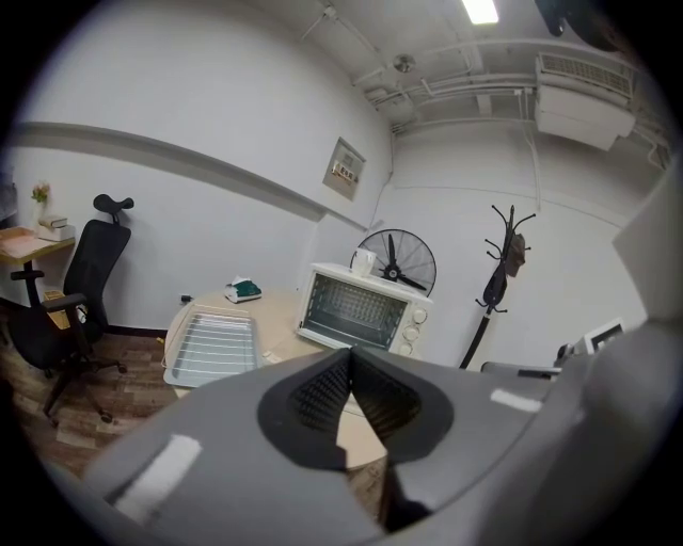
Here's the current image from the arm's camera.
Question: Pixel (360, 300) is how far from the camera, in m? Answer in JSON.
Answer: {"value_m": 0.751}

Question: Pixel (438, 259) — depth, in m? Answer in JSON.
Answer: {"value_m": 1.480}

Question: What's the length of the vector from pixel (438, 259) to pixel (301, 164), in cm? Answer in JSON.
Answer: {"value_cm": 154.1}

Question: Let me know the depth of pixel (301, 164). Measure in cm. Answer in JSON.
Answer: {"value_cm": 118.7}

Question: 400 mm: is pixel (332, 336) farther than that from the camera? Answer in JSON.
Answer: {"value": true}

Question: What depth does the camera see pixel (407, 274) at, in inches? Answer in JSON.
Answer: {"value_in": 53.7}

